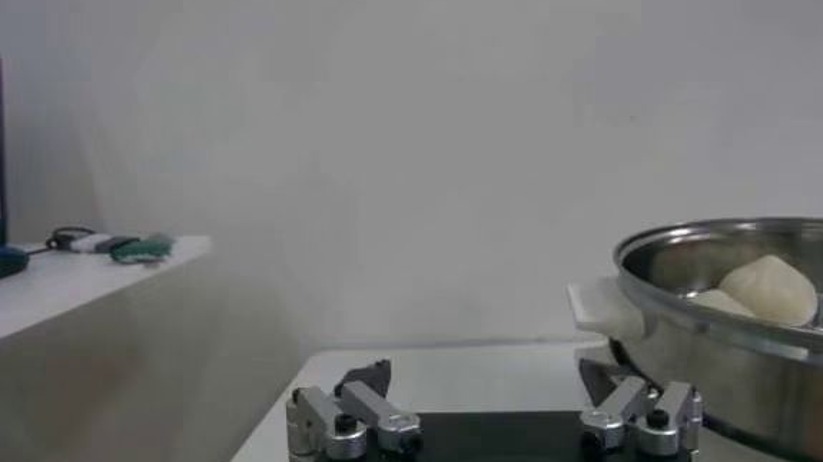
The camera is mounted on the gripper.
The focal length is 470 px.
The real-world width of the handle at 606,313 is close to 4 cm.
